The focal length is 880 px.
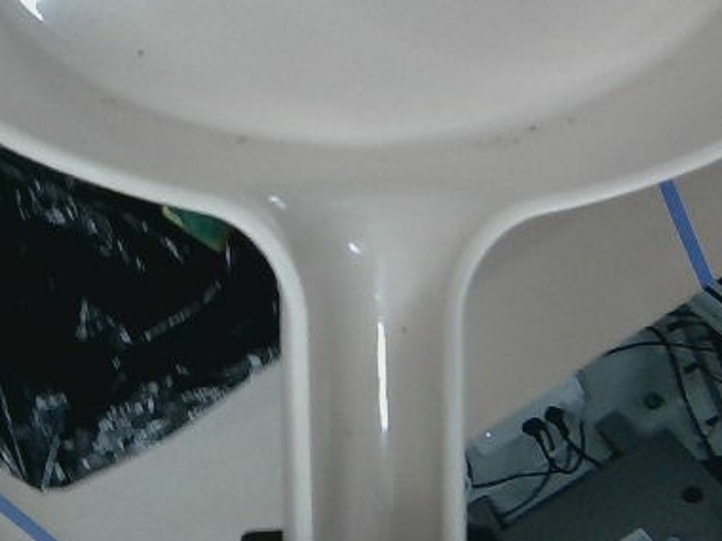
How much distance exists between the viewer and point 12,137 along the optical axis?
0.150m

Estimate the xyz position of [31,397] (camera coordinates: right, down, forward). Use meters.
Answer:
(-0.161, 0.062, 0.423)

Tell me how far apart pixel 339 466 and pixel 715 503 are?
146.9 centimetres

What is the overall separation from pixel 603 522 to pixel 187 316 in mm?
1257

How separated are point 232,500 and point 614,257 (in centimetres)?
30.9

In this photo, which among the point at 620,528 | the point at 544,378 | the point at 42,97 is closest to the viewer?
the point at 42,97

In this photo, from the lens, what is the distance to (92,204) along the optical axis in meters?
0.409

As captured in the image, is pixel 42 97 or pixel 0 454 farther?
pixel 0 454

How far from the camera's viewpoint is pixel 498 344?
61.1 cm

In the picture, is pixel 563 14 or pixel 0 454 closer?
pixel 563 14

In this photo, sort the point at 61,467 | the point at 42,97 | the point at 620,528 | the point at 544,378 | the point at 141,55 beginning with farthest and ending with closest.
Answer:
the point at 620,528 > the point at 544,378 > the point at 61,467 > the point at 141,55 > the point at 42,97

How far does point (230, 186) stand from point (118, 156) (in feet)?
0.073

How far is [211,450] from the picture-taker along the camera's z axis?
58.3cm

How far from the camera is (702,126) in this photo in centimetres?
17.0

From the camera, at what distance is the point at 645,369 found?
5.371 feet

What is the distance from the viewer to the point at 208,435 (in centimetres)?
57.7

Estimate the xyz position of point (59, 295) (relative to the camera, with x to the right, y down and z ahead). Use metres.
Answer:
(-0.144, 0.012, 0.414)

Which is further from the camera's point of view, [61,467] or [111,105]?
[61,467]

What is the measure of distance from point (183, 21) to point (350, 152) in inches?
1.93

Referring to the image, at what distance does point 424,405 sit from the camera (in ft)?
0.481

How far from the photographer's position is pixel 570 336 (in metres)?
0.627

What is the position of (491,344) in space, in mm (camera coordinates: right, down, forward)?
(88, 51, 609)

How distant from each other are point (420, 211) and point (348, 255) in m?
0.015
